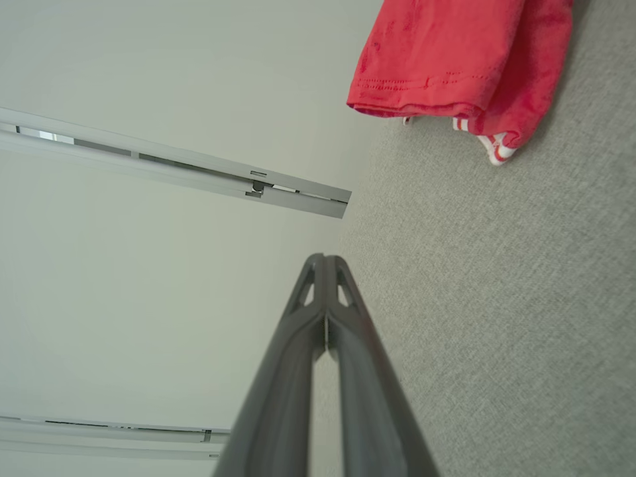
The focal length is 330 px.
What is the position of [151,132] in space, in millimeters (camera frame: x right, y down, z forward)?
(-249, -159, 484)

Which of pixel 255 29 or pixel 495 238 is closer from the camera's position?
pixel 495 238

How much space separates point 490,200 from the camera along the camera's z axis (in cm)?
18.3

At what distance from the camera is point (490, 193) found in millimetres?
184

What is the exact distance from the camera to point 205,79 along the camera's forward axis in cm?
46.1

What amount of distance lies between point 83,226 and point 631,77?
25.33 inches

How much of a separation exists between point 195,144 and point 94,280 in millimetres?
317

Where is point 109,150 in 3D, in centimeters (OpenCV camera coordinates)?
(-31.7, -13.5, 49.0)

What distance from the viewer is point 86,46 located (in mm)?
424

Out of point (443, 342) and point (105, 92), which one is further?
point (105, 92)

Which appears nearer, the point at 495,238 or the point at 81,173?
the point at 495,238

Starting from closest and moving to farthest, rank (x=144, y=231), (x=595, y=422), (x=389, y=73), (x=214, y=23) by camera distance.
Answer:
(x=595, y=422)
(x=389, y=73)
(x=214, y=23)
(x=144, y=231)

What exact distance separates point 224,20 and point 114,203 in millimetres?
324

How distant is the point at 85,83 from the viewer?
445 millimetres

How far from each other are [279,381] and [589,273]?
133 mm

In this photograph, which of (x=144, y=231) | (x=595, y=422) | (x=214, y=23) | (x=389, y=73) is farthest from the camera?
(x=144, y=231)

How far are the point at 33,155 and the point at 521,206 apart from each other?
621mm

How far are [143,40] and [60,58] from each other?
4.62 inches

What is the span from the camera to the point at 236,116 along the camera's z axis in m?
0.492

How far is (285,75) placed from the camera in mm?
479

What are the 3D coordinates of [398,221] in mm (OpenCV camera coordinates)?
(69, -14, 277)

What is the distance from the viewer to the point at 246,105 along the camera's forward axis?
48.7 cm

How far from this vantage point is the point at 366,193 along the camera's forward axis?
0.367 metres
